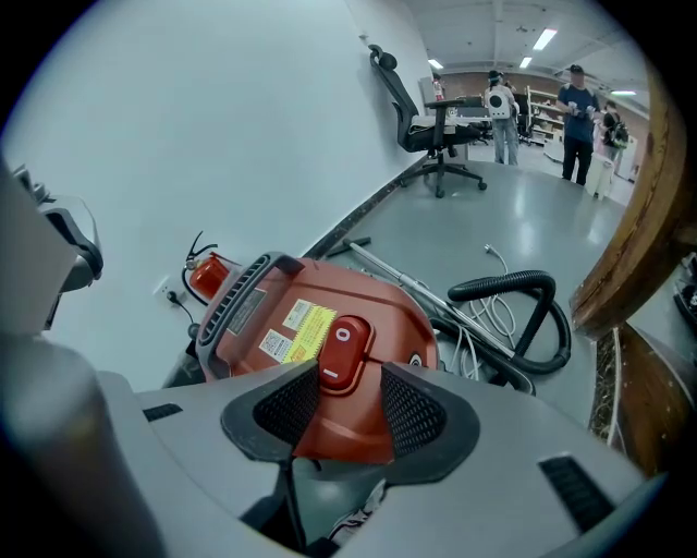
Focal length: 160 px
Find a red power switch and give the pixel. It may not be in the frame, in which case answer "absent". [343, 353]
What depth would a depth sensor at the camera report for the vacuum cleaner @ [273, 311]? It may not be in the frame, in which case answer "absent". about 151 millimeters
